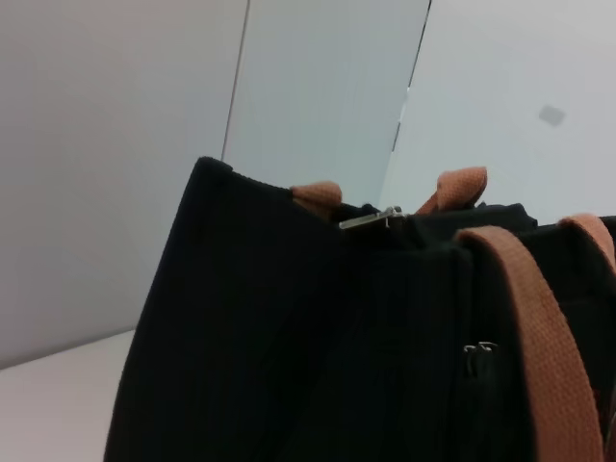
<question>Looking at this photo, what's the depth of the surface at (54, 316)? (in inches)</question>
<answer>~18.2 inches</answer>
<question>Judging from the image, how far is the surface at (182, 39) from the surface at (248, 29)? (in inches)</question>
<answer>~3.4 inches</answer>
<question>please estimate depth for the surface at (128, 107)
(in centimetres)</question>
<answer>~45.3 centimetres</answer>
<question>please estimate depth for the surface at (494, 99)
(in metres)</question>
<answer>~0.825 metres</answer>
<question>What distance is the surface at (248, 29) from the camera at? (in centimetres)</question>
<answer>~54.2 centimetres</answer>
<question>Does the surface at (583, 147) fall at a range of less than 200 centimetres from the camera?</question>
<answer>yes</answer>
